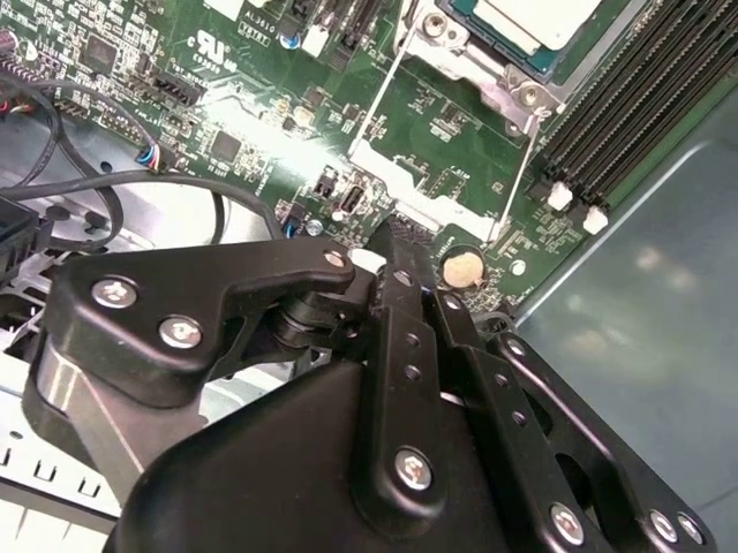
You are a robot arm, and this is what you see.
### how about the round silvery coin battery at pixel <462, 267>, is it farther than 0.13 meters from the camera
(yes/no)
Yes.

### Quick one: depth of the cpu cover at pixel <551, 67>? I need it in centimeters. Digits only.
17.2

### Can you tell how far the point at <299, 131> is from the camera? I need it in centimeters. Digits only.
19.5

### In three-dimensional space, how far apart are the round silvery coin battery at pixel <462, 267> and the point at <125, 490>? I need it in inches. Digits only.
7.1

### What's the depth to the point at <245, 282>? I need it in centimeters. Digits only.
8.8

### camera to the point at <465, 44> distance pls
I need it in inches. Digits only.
6.7

